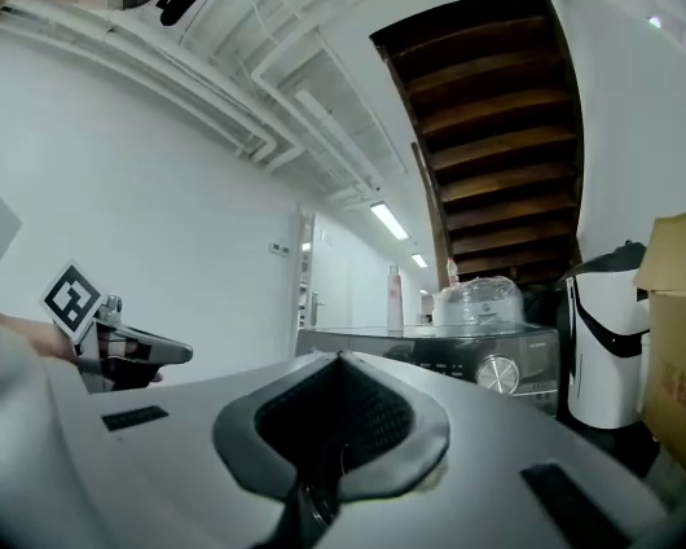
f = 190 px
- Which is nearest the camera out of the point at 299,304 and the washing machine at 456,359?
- The washing machine at 456,359.
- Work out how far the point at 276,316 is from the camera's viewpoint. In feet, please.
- 5.4 ft.
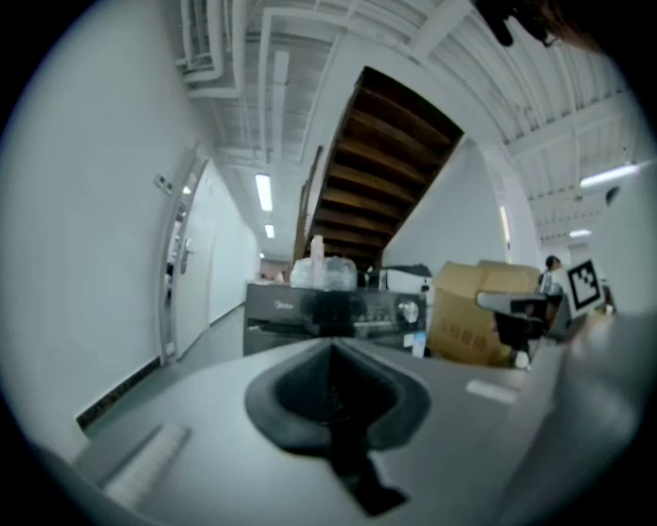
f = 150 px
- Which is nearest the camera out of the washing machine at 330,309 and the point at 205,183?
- The washing machine at 330,309.
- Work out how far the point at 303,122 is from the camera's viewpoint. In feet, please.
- 4.4 ft.
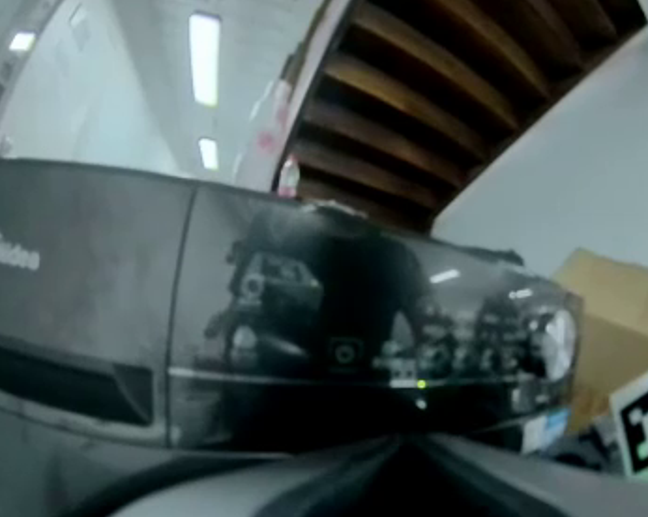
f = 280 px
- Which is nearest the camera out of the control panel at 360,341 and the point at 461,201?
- The control panel at 360,341.
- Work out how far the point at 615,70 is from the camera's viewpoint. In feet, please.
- 3.0 ft.
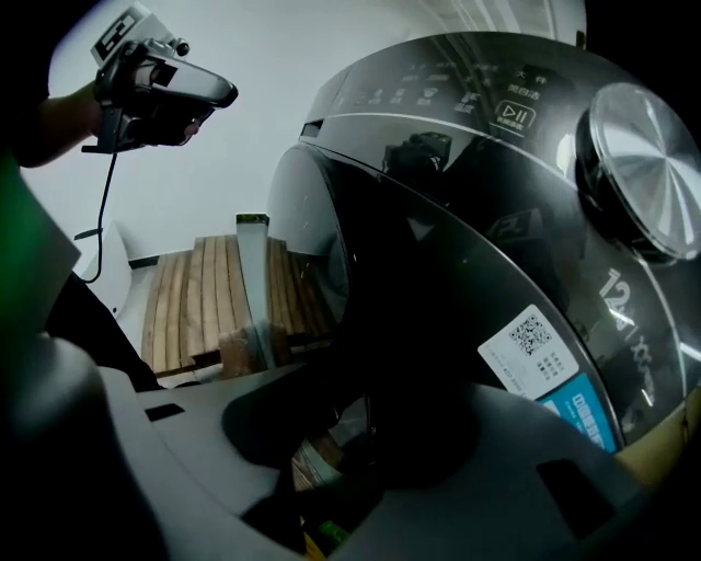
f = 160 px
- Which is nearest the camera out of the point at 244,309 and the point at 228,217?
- The point at 244,309.
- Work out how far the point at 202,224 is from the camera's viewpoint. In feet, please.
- 3.2 ft.
